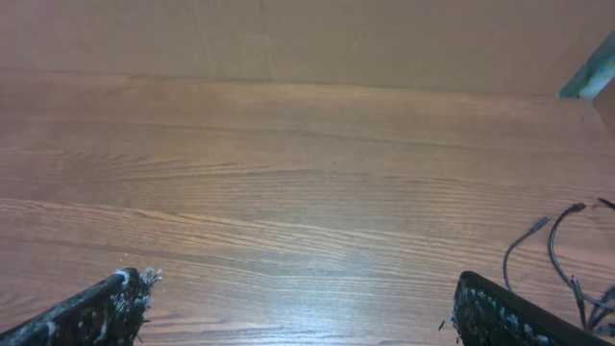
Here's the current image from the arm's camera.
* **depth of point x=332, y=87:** 74.7 centimeters
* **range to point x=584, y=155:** 61.0 centimeters
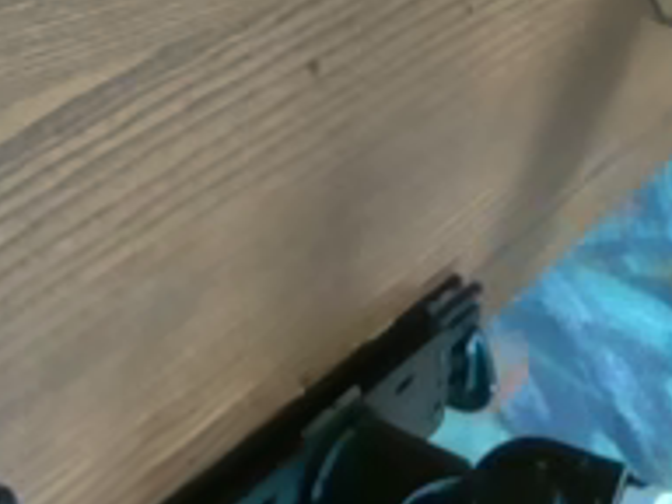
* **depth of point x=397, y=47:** 54.4 centimeters
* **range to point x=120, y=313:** 44.9 centimeters
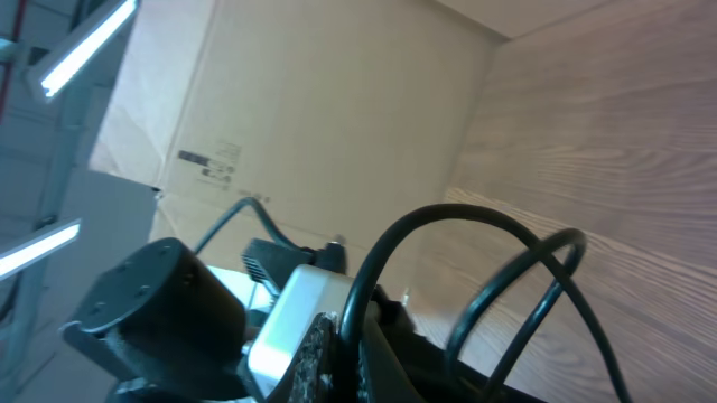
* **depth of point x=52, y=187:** 321.3 centimeters
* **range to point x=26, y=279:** 326.6 centimeters
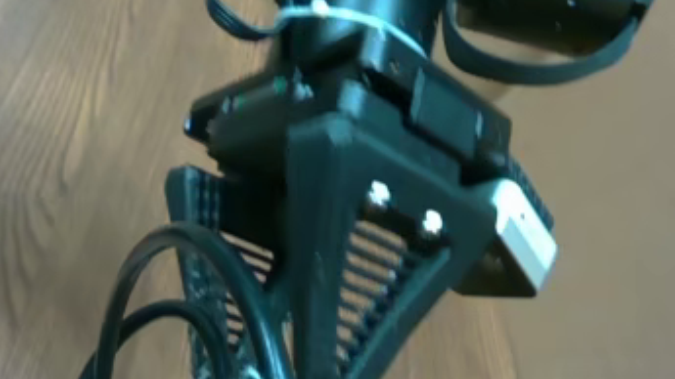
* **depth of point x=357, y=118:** 16.1 centimeters
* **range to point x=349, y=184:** 15.8 centimeters
